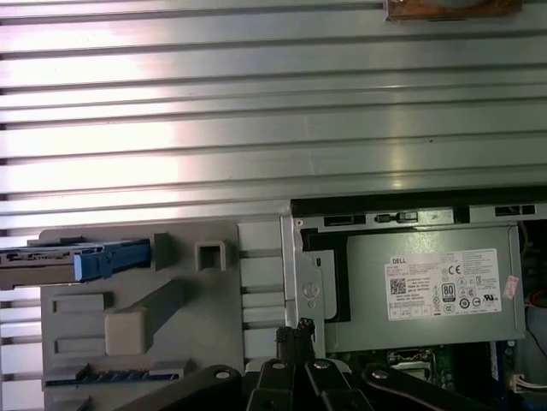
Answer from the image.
I need to know which is nearer the camera, the point at (414, 396) or the point at (324, 181).
the point at (414, 396)
Looking at this photo, what's the depth of the point at (241, 359)? [cm]
about 36.8 centimeters
What's the range from the camera to the point at (455, 110)? [cm]
about 38.8 centimeters
